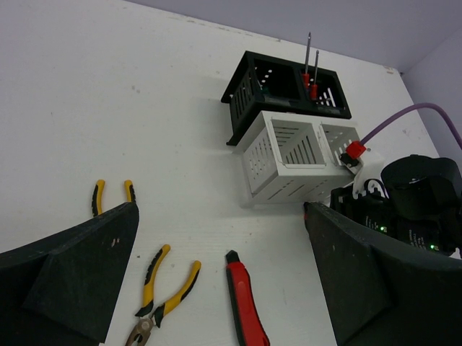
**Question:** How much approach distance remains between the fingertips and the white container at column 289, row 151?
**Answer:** 24.0 centimeters in the pointing direction.

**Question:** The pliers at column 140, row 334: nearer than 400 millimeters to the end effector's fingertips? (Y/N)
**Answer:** Y

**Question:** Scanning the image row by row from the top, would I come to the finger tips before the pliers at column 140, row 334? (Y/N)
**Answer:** Y.

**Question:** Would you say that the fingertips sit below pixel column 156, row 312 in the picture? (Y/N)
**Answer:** N.

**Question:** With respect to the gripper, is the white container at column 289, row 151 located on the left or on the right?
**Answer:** It's right for the white container at column 289, row 151.

